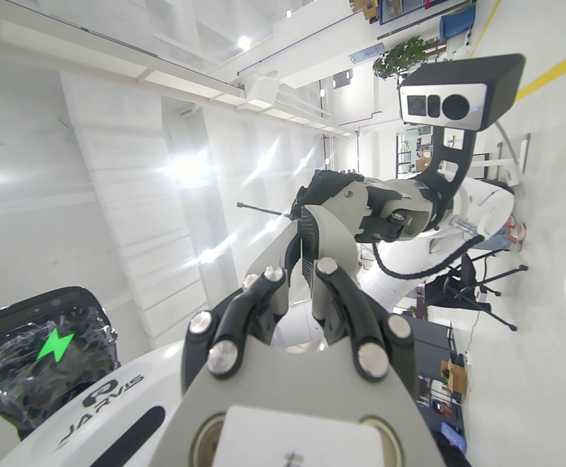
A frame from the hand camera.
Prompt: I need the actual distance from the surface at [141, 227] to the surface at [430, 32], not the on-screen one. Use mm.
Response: 7009 mm

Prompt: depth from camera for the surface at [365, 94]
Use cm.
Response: 670.2 cm

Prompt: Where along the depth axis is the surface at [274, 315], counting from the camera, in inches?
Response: 3.5 in

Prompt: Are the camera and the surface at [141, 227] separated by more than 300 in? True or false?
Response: false

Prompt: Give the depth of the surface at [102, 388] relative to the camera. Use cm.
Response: 25.6 cm

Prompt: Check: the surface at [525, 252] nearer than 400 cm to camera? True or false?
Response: true

